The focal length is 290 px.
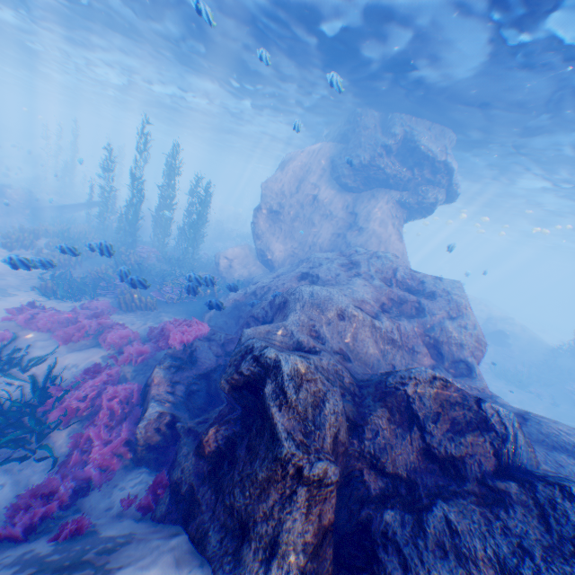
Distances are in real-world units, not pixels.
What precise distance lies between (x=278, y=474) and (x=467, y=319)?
856 centimetres

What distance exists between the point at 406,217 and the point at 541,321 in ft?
194

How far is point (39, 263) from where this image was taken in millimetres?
9000

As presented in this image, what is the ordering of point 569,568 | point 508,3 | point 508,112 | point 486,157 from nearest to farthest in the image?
point 569,568 < point 508,3 < point 508,112 < point 486,157

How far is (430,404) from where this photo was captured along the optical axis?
4629mm

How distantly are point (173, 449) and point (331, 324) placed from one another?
447 cm

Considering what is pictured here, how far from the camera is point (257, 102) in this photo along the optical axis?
2067cm

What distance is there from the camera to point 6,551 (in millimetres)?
3881

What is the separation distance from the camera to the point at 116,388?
23.1 feet

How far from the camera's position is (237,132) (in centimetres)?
3195

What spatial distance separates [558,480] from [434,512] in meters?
1.57

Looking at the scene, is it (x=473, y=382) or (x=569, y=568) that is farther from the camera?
(x=473, y=382)

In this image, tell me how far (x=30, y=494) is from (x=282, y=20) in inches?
606

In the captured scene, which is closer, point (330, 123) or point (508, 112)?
point (508, 112)

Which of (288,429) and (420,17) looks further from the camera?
(420,17)

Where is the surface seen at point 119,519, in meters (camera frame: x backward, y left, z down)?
(-4.67, 2.72, 3.77)

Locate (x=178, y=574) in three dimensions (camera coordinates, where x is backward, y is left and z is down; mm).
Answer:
(-3178, 1207, 3173)

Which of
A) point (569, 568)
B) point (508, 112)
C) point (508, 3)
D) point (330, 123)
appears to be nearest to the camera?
point (569, 568)

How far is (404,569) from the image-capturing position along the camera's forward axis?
126 inches

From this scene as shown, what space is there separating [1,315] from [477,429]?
13.9m

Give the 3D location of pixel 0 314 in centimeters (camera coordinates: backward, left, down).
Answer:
(-991, 990, 94)

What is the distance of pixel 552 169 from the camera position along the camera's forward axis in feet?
55.7

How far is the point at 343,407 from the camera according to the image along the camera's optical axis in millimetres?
4859
